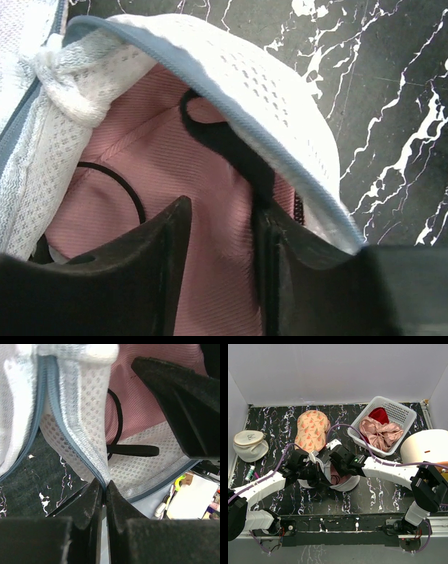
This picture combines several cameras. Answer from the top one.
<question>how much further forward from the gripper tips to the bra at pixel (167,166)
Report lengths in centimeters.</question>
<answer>Around 2.2 centimeters.</answer>
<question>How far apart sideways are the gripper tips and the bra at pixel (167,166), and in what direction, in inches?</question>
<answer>Left 1.1 inches.</answer>
